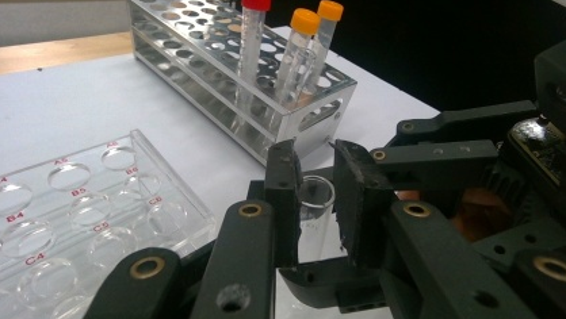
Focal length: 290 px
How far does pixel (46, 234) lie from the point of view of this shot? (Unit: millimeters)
122 mm
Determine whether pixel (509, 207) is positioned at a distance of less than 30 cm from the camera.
Yep
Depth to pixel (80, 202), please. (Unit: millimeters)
136 mm
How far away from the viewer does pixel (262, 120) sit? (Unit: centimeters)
25.1 cm
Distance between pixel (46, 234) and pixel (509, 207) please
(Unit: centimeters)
19.1 cm
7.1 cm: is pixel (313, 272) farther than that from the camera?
Yep
